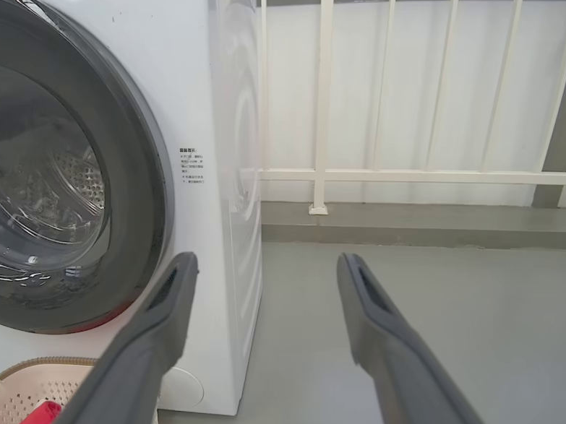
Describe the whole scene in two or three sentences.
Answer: A white front-loading washing machine with a dark round door stands on the left, with a light-coloured perforated basket holding something red in front of it. To the right is a bare grey floor leading to a low ledge with a white railing. Two dark gripper fingers reach in from the bottom of the view.
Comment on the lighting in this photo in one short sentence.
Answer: The scene is evenly lit with soft, bright light.
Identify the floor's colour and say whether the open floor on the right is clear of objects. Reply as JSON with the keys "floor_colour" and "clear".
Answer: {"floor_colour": "grey", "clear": true}
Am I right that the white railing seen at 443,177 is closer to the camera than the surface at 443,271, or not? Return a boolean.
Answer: False
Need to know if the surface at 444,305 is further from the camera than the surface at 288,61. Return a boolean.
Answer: False
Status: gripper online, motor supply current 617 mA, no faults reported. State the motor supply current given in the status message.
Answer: 617 mA
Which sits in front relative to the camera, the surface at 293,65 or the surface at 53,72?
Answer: The surface at 53,72
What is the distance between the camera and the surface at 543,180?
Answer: Roughly 1.44m
